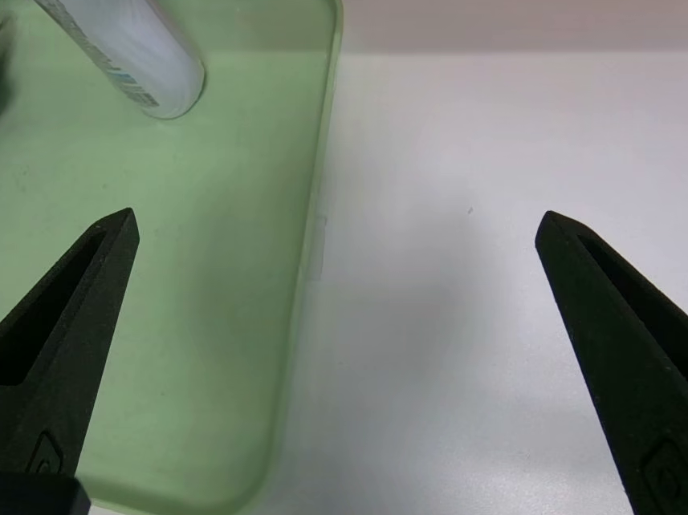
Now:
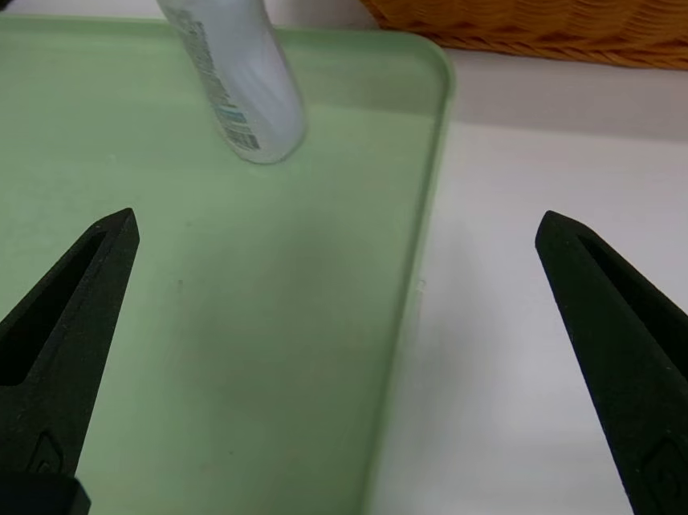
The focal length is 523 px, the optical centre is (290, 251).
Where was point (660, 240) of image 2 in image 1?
[540, 151]
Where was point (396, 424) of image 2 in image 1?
[305, 351]
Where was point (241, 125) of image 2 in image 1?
[132, 85]
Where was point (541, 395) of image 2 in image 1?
[432, 309]
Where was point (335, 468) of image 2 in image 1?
[253, 395]
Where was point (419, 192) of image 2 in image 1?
[316, 129]
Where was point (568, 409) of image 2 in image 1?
[456, 319]
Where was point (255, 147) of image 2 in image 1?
[154, 104]
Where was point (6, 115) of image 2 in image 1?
out of view
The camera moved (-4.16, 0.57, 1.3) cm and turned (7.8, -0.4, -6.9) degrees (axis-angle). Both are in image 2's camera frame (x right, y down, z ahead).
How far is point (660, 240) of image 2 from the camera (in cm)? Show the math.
In image 1: (540, 151)
Lens distortion: small
Corrected for the turn = (540, 151) rotated by (-7.8, 0.4, 6.9) degrees = (547, 253)
Parallax in x = 547 - 660 = -113 px
Pixels from centre = 547 - 290 = 257 px
Depth = (focal length · move right - pixels from centre · move ahead) / parallax = (523 · (-4.16) - 257 · 1.3) / (-113) = (-2175.68 - 334.1) / (-113) = -2509.78 / (-113) = 22.2 cm
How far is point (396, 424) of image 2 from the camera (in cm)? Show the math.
In image 1: (305, 351)
Lens distortion: small
Corrected for the turn = (305, 351) rotated by (-7.8, 0.4, 6.9) degrees = (292, 428)
Parallax in x = 292 - 396 = -104 px
Pixels from centre = 292 - 290 = 2 px
Depth = (focal length · move right - pixels from centre · move ahead) / parallax = (523 · (-4.16) - 2 · 1.3) / (-104) = (-2175.68 - 2.6) / (-104) = -2178.28 / (-104) = 20.9 cm
